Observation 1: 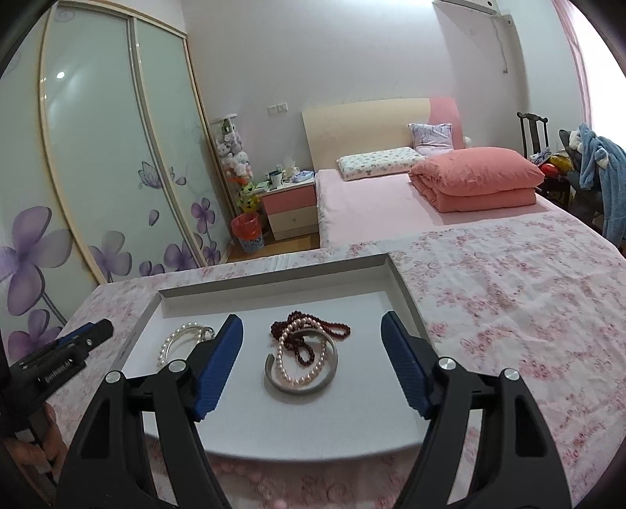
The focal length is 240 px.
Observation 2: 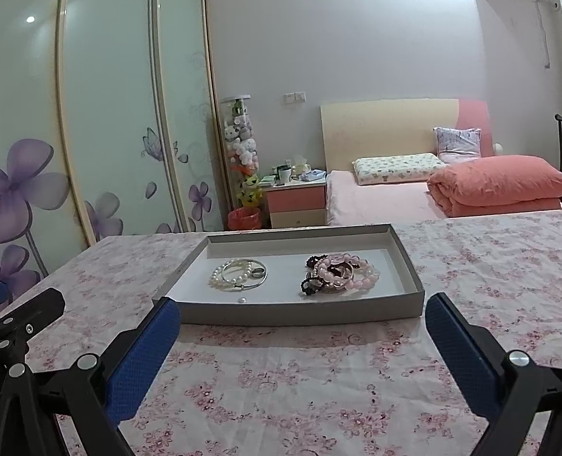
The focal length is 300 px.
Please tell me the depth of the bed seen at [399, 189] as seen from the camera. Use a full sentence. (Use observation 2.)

From the lens, the bed seen at [399, 189] is about 1731 mm away.

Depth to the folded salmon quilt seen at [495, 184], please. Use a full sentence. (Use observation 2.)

The folded salmon quilt seen at [495, 184] sits 1059 mm from the camera.

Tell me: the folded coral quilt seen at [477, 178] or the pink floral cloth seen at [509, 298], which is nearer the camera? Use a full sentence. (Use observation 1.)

In the depth comparison of the folded coral quilt seen at [477, 178] and the pink floral cloth seen at [509, 298], the closer one is the pink floral cloth.

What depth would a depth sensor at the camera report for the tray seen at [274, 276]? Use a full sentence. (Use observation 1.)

In camera coordinates, the tray seen at [274, 276] has a depth of 288 mm.

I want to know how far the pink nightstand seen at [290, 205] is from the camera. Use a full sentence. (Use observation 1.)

From the look of it, the pink nightstand seen at [290, 205] is 1947 mm from the camera.

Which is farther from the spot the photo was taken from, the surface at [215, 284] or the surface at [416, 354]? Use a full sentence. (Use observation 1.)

When the surface at [215, 284] and the surface at [416, 354] are compared by camera distance, the farther is the surface at [215, 284].

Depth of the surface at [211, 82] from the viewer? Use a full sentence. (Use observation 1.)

The distance from the camera to the surface at [211, 82] is 1675 mm.

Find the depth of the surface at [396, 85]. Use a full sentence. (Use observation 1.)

The scene depth at the surface at [396, 85] is 1690 mm.

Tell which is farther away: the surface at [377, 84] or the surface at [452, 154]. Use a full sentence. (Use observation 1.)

Between the surface at [377, 84] and the surface at [452, 154], the more distant from the lens is the surface at [377, 84].

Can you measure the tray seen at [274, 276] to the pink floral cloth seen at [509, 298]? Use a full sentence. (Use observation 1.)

The estimated distance from the pink floral cloth seen at [509, 298] to the tray seen at [274, 276] is 279 mm.

